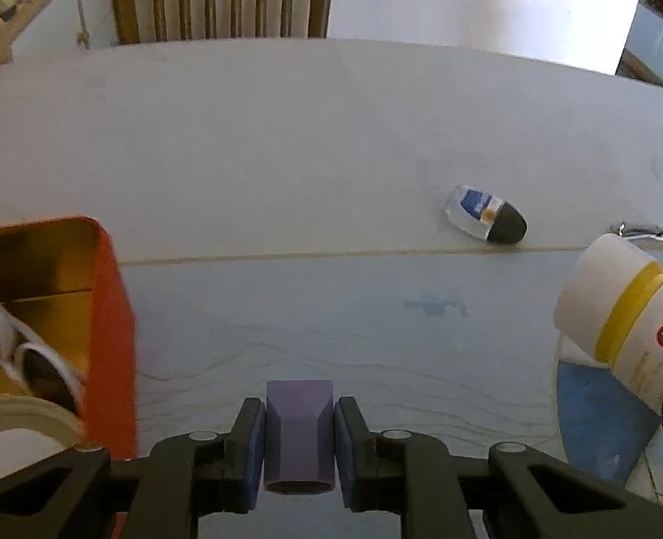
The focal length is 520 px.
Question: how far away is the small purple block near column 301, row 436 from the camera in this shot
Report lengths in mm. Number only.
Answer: 126

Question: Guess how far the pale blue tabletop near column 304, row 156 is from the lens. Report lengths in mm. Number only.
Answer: 366

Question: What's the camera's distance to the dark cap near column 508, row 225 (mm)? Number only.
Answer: 317

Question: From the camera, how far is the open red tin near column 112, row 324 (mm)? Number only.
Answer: 209

